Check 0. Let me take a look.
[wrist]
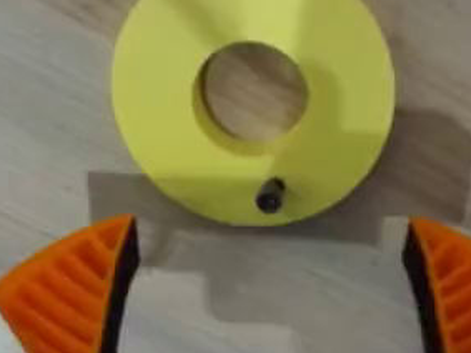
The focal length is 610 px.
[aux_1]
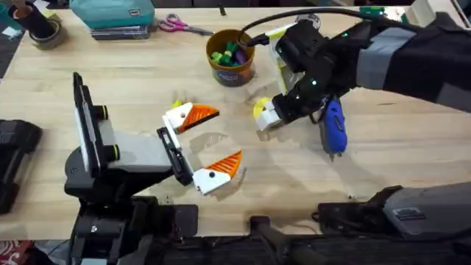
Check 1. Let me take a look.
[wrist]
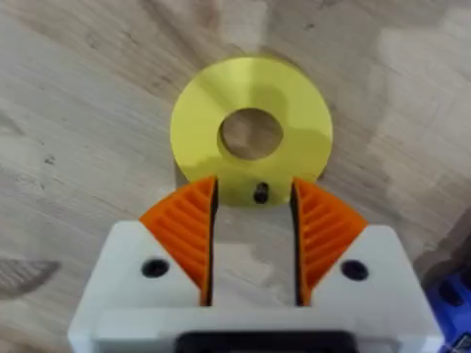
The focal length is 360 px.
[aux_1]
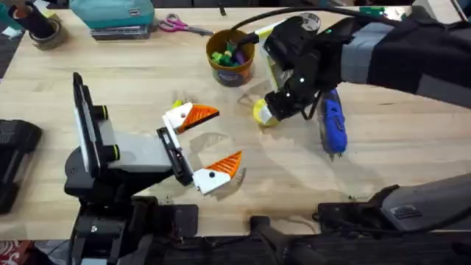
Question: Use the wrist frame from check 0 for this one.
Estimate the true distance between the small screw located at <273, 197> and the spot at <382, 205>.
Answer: 4.8 cm

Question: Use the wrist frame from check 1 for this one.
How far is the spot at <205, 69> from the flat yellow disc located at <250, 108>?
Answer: 3.5 cm

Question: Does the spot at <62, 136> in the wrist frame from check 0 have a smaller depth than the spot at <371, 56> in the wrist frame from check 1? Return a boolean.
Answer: false

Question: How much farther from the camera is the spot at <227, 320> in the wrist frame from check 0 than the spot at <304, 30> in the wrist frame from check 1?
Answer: 6.3 cm

